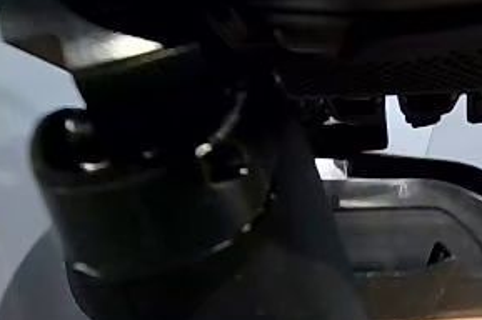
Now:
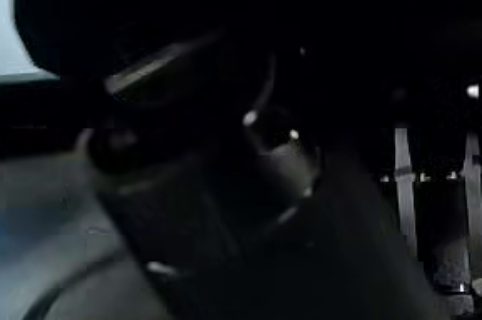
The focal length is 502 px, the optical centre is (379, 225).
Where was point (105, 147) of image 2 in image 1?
on the gripper
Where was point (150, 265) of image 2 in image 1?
on the gripper
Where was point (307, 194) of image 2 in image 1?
moved
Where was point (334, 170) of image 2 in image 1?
on the gripper
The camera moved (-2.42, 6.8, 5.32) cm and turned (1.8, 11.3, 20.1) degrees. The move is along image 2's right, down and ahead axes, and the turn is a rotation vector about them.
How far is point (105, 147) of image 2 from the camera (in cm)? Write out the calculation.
Match in image 1: it moves with the camera, so can't triangulate
Depth by eye ≈ 6.1 cm
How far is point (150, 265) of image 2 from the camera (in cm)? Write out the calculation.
Match in image 1: it moves with the camera, so can't triangulate
Depth by eye ≈ 6.6 cm
